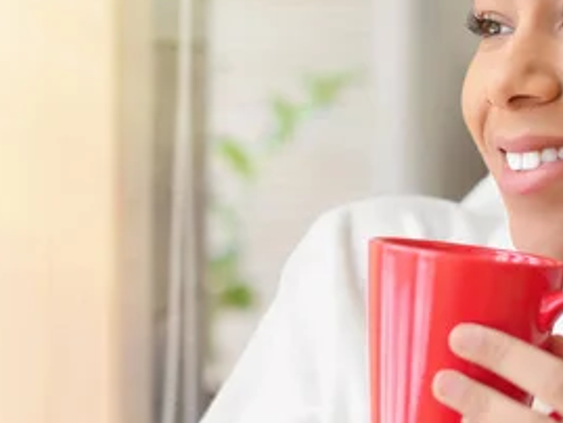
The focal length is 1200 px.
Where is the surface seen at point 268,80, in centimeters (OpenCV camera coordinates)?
(-1, -13, 120)

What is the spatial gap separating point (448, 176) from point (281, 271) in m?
0.21

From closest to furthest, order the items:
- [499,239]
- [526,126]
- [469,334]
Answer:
1. [469,334]
2. [526,126]
3. [499,239]

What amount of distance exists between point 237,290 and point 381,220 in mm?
196

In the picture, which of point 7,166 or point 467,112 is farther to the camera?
point 7,166

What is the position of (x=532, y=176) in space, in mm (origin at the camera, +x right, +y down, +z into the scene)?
(181, -25, 858)

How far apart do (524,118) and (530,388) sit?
0.84 ft

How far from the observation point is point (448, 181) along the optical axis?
4.21 feet

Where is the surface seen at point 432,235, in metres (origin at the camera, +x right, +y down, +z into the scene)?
(0.14, 0.02, 1.09)

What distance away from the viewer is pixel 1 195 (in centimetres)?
114

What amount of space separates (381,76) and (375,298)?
51 cm

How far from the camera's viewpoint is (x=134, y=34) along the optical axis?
44.9 inches

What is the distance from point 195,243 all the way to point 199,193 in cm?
5

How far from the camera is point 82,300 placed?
116 centimetres

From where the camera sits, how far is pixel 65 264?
45.4 inches

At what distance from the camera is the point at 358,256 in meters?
1.08

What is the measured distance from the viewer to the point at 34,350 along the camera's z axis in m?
1.16

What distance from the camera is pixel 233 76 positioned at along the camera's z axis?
1185mm

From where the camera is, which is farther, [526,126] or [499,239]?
[499,239]

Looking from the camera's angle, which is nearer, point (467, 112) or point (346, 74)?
point (467, 112)

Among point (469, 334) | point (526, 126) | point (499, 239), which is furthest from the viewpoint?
point (499, 239)

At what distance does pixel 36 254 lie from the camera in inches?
45.2

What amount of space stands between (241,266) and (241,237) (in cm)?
3
